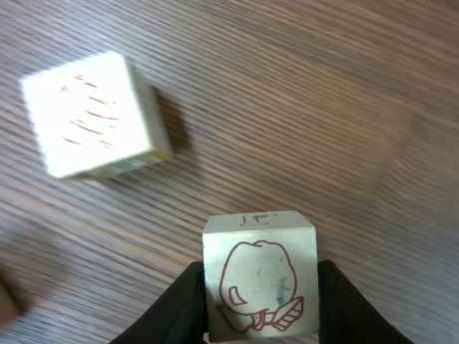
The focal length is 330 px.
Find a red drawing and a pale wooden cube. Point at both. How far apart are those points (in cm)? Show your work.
Red drawing: at (259, 304), depth ≈ 8.5 cm
Pale wooden cube: at (259, 244), depth ≈ 8.5 cm
Gap across the image ≈ 1.6 cm
Depth gap = 8.5 − 8.5 = 0.0 cm
Total distance = √(gap across the image² + depth gap²) = √(1.6² + 0.0²) = 1.6 cm
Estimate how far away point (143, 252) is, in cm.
12.0
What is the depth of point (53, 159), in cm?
9.1
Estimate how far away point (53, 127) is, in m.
0.091
